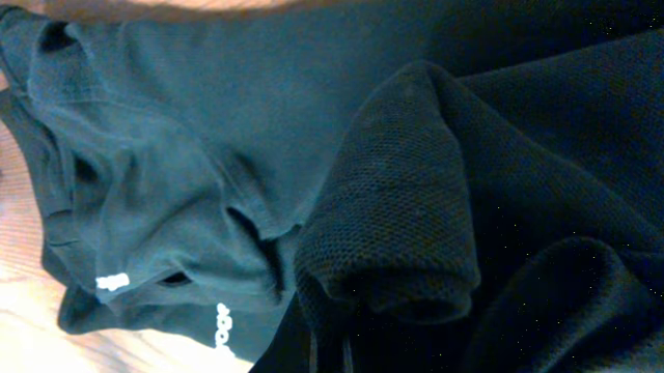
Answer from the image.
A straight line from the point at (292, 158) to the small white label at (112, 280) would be 15.6 cm long.
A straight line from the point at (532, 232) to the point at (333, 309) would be 5.7 cm long.
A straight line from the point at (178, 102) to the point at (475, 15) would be 13.2 cm long.
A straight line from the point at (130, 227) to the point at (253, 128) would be 11.0 cm long.
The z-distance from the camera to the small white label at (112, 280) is 21.0 cm.
